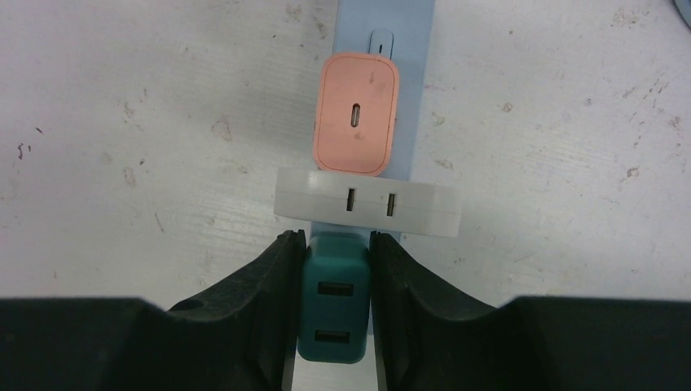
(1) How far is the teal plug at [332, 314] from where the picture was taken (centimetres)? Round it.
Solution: Close to 13 cm.
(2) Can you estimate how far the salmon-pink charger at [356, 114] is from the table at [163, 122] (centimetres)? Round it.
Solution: 13 cm
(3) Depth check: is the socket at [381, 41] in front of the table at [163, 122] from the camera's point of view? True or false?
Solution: true
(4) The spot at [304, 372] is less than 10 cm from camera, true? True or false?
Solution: false
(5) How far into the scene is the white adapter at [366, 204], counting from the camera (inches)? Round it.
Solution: The white adapter at [366, 204] sits about 4 in away.
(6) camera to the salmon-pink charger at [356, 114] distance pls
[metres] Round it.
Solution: Estimated at 0.12 m.
